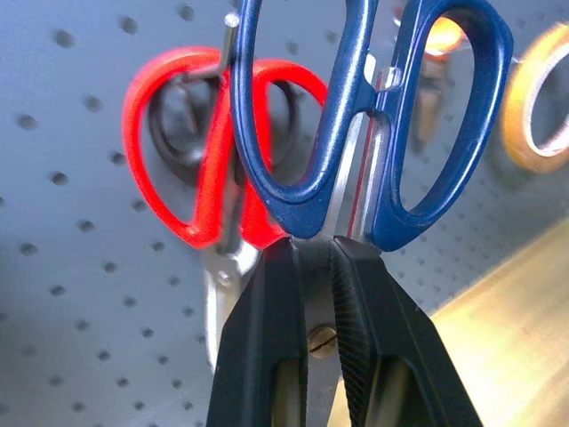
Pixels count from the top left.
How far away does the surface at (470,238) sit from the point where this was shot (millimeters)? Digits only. 359
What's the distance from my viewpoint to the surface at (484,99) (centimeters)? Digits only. 10.2
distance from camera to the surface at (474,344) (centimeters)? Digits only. 31.1
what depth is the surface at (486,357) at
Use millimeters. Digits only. 302
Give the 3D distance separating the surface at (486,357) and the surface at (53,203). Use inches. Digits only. 13.4
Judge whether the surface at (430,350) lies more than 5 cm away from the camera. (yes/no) yes
